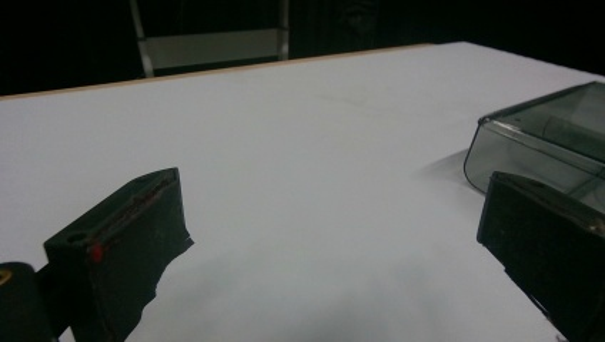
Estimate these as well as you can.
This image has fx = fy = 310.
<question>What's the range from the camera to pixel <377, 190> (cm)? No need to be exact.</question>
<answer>I'd estimate 21 cm.</answer>
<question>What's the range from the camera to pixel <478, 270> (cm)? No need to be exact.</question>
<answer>I'd estimate 16 cm.</answer>
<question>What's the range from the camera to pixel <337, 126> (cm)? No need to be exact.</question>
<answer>I'd estimate 29 cm.</answer>
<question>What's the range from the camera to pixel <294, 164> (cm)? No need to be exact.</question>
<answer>I'd estimate 24 cm.</answer>
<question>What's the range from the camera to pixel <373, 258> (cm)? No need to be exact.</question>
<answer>I'd estimate 16 cm.</answer>
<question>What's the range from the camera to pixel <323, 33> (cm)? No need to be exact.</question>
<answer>I'd estimate 172 cm.</answer>
